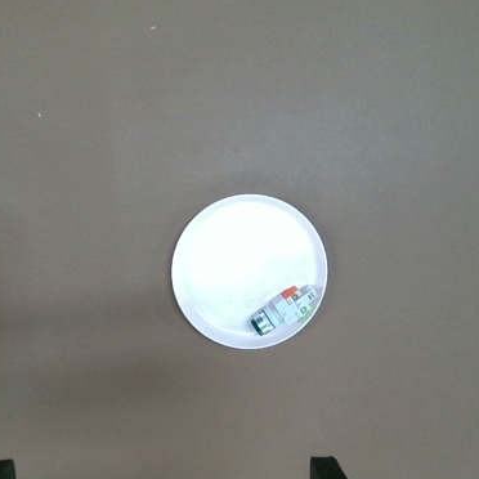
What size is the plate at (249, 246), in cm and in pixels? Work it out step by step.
Physical size ≈ 18.6 cm
Edge pixels: (171, 271), (327, 271)
Size in pixels = 327 − 171 = 156 px
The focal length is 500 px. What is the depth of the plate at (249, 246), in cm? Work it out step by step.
Depth = focal length × physical size ÷ size in pixels = 500 × 18.6 ÷ 156 = 59.6 cm
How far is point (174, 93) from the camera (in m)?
0.584
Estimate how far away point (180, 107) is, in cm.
58.6
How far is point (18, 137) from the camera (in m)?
0.595
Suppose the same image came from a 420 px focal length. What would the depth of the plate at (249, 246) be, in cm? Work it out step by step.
Depth = focal length × physical size ÷ size in pixels = 420 × 18.6 ÷ 156 = 50.1 cm
